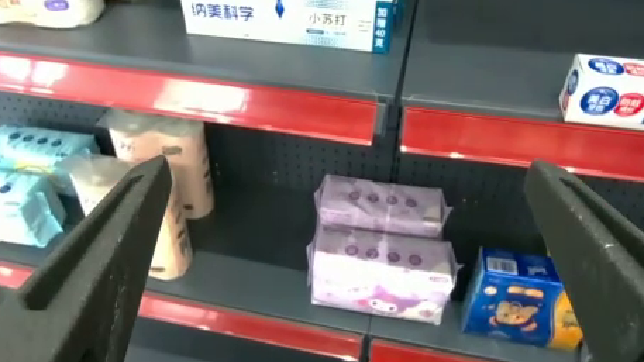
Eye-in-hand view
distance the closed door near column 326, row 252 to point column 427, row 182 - Not in view.
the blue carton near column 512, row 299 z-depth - 0.619 metres.
